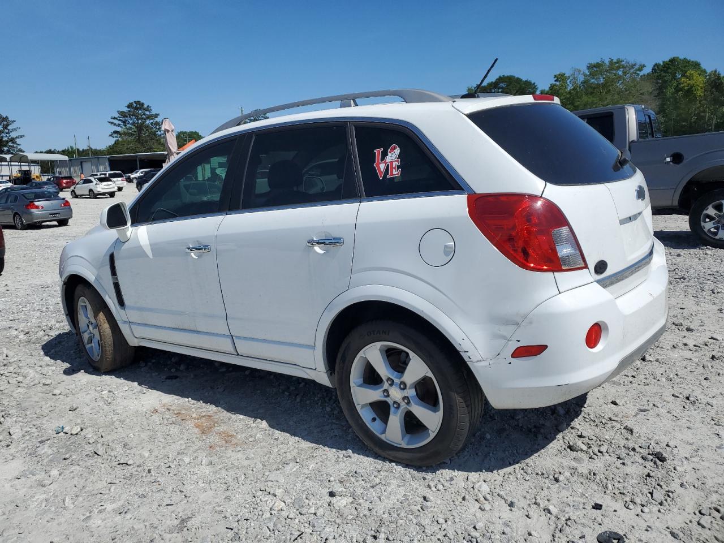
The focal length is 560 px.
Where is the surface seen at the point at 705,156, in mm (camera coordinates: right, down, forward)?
(4584, -1530, 7488)

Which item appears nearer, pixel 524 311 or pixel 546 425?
pixel 524 311

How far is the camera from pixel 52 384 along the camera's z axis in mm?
4414

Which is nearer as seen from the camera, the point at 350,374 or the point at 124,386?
the point at 350,374

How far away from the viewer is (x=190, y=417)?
12.1ft

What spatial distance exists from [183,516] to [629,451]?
223 centimetres

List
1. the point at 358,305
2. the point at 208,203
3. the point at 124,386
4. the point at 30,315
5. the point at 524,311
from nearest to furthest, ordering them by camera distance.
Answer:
the point at 524,311, the point at 358,305, the point at 208,203, the point at 124,386, the point at 30,315

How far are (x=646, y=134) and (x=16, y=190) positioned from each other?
20820 millimetres

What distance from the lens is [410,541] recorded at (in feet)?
7.66

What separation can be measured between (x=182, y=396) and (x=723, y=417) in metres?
3.44

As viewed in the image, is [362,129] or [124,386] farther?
[124,386]

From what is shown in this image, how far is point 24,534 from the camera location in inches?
101

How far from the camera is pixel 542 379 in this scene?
7.91 feet

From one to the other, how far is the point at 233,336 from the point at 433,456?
1.44 m

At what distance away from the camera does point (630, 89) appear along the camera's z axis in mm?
55000

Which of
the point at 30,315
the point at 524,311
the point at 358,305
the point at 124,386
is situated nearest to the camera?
the point at 524,311

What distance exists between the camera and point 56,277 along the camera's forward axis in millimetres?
9258

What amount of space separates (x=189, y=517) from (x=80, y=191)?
45315mm

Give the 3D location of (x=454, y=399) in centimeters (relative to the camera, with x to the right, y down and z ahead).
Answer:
(43, 59, 260)

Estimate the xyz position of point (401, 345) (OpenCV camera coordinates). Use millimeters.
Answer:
(189, 355, 2697)

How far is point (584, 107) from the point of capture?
53.5 m

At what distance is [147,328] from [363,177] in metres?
2.15

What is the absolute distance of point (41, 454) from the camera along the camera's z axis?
334 centimetres
